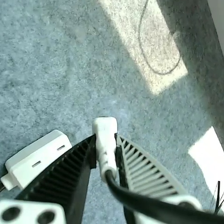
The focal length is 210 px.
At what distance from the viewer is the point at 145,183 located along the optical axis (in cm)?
9.0

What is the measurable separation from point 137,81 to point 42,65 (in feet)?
0.386

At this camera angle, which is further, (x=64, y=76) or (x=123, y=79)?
(x=123, y=79)

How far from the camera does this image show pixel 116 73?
0.228 metres

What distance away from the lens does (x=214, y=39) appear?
0.365 m

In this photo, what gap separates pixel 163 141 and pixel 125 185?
0.222 meters

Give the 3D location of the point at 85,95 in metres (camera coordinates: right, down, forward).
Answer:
(-0.026, -0.017, 0.204)

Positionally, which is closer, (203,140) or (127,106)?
(127,106)

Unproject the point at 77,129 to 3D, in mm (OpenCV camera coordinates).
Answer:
(-33, 17, 203)

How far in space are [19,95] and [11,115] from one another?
17 mm

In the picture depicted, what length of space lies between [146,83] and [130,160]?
172 millimetres

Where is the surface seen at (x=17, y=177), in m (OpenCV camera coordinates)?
(-0.068, 0.047, 0.153)

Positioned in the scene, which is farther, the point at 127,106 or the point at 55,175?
the point at 127,106

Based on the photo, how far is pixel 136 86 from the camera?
25.3 centimetres

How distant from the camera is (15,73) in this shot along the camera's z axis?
160mm

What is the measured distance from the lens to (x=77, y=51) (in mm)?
193

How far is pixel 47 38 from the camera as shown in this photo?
6.81 inches

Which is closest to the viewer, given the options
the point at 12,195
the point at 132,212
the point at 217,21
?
the point at 132,212

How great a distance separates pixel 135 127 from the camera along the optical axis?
10.24 inches

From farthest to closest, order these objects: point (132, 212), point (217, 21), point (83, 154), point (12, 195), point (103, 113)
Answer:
1. point (217, 21)
2. point (103, 113)
3. point (12, 195)
4. point (83, 154)
5. point (132, 212)

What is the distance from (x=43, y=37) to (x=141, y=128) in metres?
0.156

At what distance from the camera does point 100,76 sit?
0.214 meters

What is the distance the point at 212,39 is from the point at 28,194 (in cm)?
37.8
